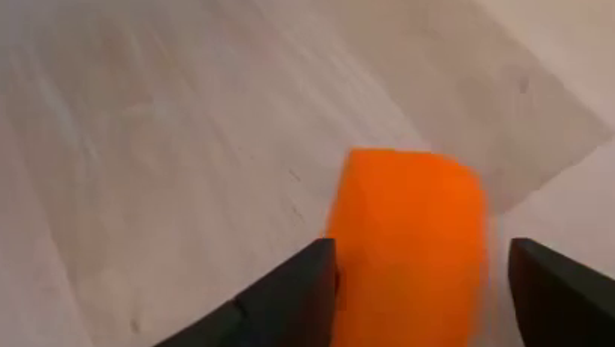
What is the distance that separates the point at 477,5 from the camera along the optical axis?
15.8cm

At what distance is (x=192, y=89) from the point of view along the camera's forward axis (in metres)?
0.147

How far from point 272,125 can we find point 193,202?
3.0cm

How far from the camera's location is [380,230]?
11.6cm

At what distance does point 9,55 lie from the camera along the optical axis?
0.158 metres

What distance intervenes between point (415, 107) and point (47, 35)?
0.116 metres

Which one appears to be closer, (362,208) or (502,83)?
(362,208)

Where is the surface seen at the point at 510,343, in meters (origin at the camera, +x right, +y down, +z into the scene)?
(0.046, 0.039, 0.104)

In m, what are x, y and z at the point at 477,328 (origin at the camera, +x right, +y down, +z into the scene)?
(0.039, 0.036, 0.107)

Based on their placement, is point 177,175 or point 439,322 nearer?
point 439,322

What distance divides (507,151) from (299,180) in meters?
0.058

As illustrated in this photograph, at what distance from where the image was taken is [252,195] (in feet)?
0.421

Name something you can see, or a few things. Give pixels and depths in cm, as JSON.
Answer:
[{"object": "orange spatula", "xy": [409, 263], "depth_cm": 11.1}]

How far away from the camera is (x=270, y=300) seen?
7.5 cm

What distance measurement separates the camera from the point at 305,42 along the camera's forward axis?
0.154m

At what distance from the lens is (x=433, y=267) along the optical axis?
11.0 centimetres

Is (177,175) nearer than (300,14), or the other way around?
(177,175)
